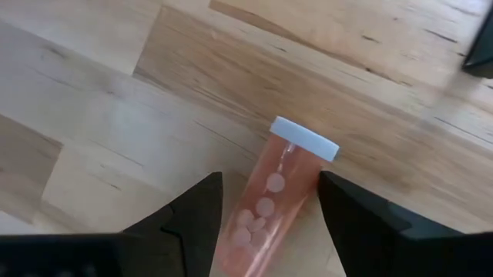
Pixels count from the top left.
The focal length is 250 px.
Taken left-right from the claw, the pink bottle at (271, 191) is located 0.2 centimeters left.
